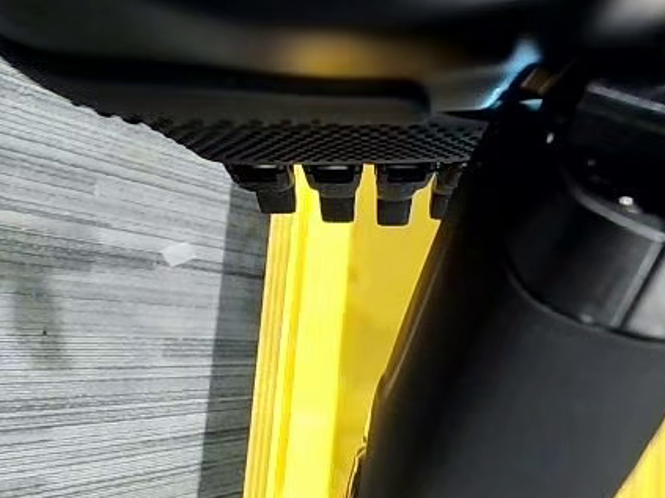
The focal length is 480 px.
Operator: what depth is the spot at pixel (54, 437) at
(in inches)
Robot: 22.1 inches
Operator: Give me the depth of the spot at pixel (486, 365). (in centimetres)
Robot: 5.9 centimetres
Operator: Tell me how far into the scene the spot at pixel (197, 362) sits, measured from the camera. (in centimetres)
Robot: 67.2 centimetres
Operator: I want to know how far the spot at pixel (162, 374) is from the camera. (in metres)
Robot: 0.640 metres
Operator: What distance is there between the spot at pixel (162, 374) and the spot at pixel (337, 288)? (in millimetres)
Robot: 264 millimetres
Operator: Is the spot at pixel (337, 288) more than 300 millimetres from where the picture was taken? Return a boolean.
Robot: true
